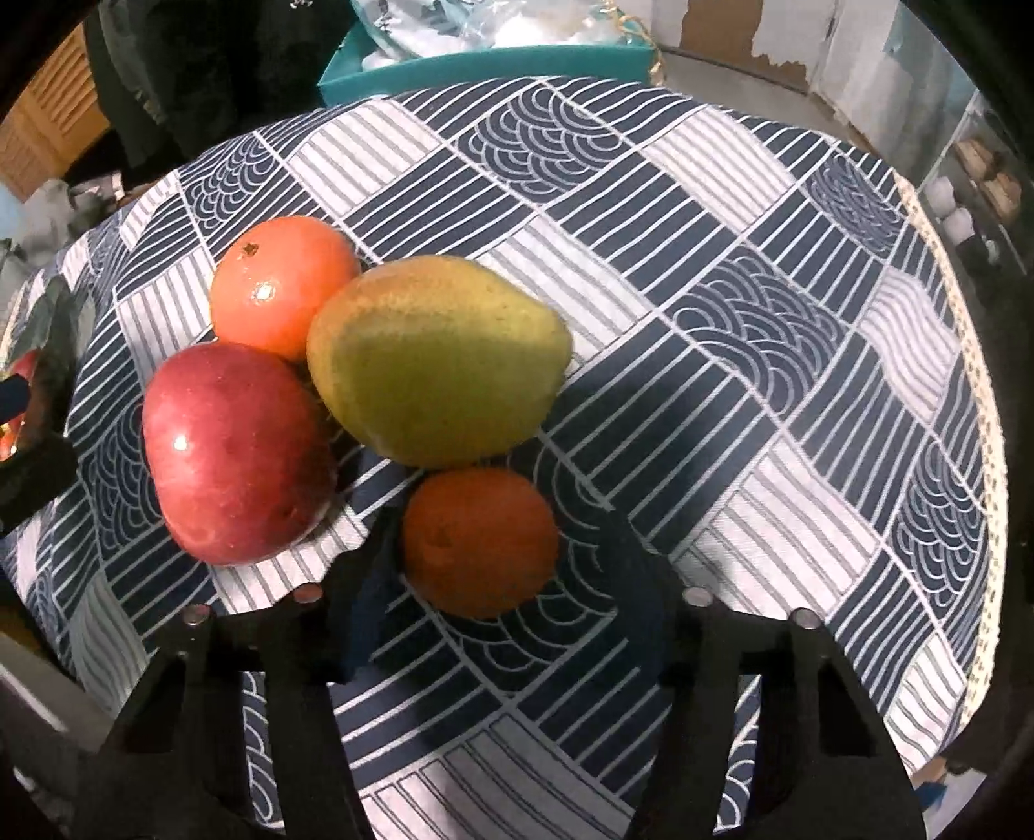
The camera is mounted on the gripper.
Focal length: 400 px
(1) If the orange near [479, 529] tows the red apple near [234, 435] behind it, which way is the pair heading in the image, left or right?
Solution: Right.
(2) If the red apple near [234, 435]'s image x-coordinate (increasing rightward) were mistakenly reported using the orange near [479, 529]'s, would the value be too large or too small?
Solution: Too large.
